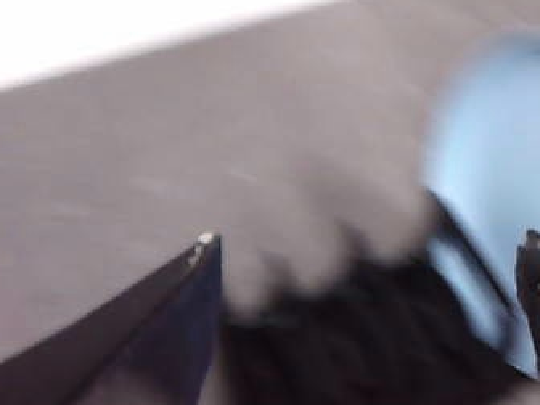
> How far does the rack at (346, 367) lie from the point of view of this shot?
47.4 centimeters
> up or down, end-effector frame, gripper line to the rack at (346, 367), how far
25.0 centimeters down
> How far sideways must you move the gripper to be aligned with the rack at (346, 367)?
1.7 centimeters left
